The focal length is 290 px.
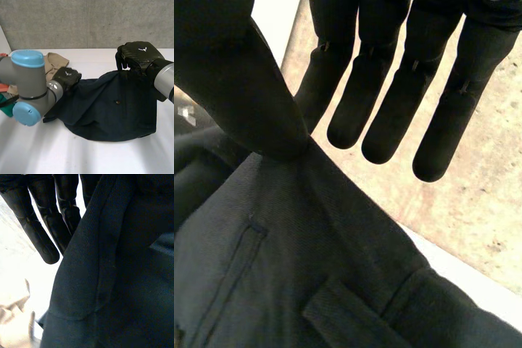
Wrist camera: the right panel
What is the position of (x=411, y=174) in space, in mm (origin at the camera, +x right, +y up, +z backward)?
(158, -1, -709)

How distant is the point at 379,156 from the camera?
0.449 ft

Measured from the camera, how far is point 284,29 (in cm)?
86.9

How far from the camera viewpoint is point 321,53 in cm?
13.5

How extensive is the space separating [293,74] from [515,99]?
625 millimetres

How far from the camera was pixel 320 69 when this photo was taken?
13.5 cm

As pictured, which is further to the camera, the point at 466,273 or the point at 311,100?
the point at 466,273

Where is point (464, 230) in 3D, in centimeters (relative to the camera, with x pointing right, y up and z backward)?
(26.2, -12.6, -64.9)

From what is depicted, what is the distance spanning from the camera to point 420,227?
2.313 feet

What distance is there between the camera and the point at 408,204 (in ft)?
2.36

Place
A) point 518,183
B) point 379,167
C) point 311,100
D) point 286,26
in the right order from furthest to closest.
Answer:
point 286,26 → point 379,167 → point 518,183 → point 311,100

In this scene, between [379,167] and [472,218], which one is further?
[379,167]

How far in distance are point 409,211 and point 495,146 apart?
24.6cm

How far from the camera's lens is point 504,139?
1.951 feet

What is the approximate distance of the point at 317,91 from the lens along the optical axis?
13.6 centimetres

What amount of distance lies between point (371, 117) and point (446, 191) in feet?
0.88

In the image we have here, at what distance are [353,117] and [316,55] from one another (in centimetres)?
3.4

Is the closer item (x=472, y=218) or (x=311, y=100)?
(x=311, y=100)

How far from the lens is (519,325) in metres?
0.50

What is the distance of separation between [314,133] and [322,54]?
743mm

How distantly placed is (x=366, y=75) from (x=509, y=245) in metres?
0.60

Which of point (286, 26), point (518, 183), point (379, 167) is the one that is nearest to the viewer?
point (518, 183)

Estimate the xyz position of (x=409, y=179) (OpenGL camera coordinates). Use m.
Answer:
(0.152, -0.013, -0.714)
